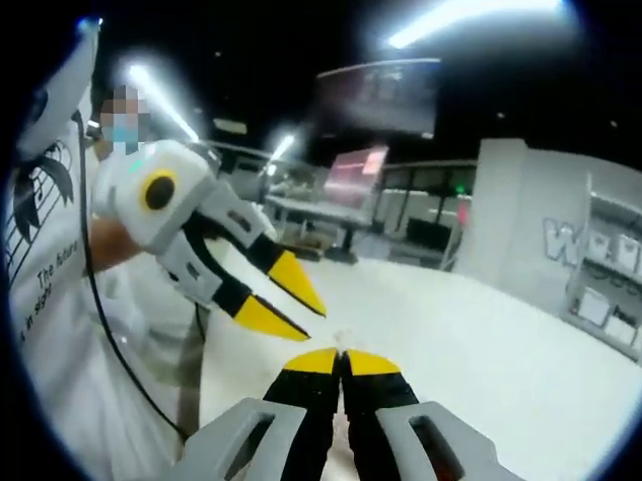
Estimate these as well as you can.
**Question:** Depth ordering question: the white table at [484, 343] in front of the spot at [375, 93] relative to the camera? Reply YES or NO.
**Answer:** YES.

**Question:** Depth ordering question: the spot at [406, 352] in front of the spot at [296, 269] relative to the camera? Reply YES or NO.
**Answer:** NO.

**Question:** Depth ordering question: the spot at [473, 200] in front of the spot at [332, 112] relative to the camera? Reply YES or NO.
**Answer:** NO.

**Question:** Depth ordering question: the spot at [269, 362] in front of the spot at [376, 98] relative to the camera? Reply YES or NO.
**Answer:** YES.

